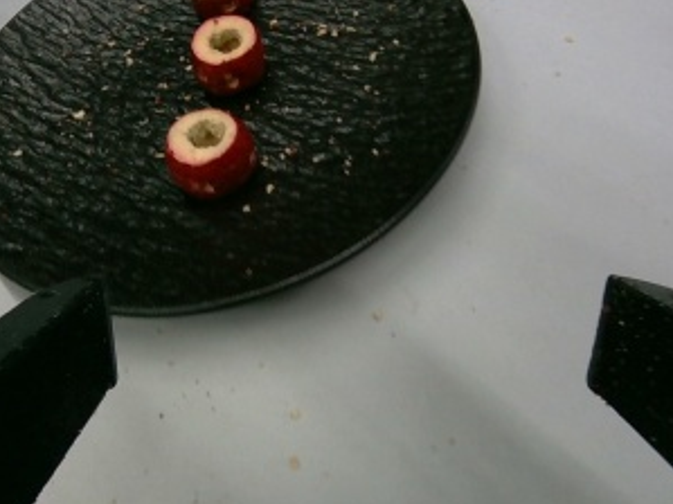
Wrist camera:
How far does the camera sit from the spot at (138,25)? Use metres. 0.221 m
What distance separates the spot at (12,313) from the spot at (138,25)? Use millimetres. 194 mm
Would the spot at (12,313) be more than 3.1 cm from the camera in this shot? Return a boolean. true
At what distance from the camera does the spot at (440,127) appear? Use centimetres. 16.5 cm
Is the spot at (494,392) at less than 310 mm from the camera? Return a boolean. true
